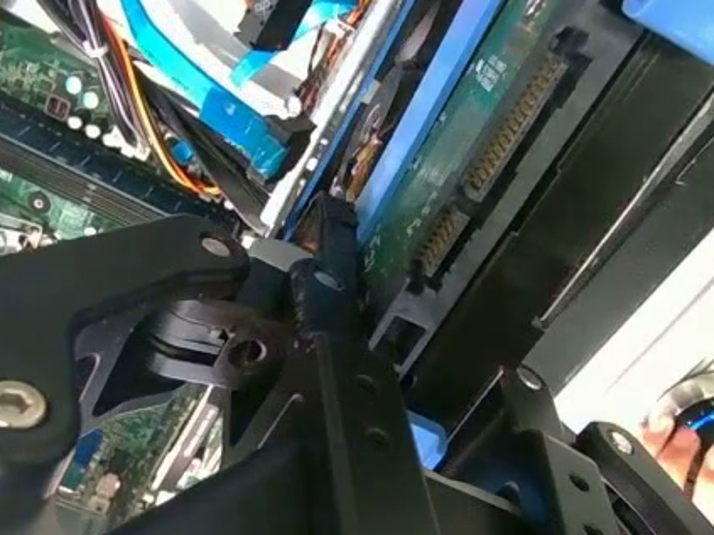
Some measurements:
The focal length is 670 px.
**Question:** Is pixel (380, 2) further away from the camera than pixel (399, 500)? (Y/N)
**Answer:** Y

**Question:** Depth order question: does pixel (394, 61) come after pixel (159, 86) going away from the camera? (Y/N)
**Answer:** N

**Question:** Give me the range from the camera to pixel (48, 336). Round it. Tell me briefly.
**Answer:** 7 cm from the camera.

**Question:** Depth estimate for pixel (105, 493), please. Round it. Tell me briefly.
**Answer:** Depth: 42 cm.

**Question:** Estimate the camera's range to pixel (112, 306). Round it. Tell me briefly.
**Answer:** Around 8 cm.

